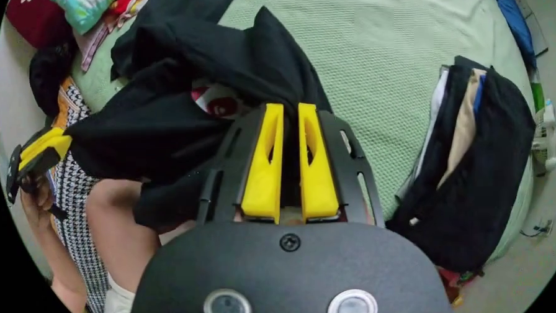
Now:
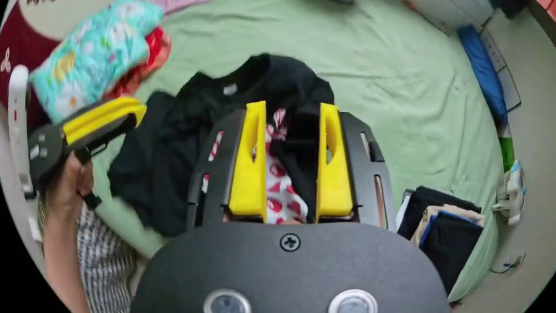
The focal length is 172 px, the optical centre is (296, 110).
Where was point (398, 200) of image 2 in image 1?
[434, 74]
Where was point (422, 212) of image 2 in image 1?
[467, 76]
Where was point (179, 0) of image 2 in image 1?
out of view
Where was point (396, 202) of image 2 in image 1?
[433, 76]
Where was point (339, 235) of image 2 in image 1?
on the gripper
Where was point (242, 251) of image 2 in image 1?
on the gripper
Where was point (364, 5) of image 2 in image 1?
out of view
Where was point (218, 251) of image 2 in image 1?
on the gripper
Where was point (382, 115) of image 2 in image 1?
out of view
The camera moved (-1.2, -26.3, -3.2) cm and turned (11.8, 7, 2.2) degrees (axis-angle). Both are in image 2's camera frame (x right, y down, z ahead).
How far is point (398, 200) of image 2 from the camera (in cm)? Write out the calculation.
In image 1: (434, 74)
Lens distortion: too large to triangulate
Depth ≈ 38.0 cm
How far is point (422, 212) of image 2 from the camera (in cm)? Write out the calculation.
In image 1: (467, 76)
Lens distortion: too large to triangulate
Depth ≈ 30.1 cm
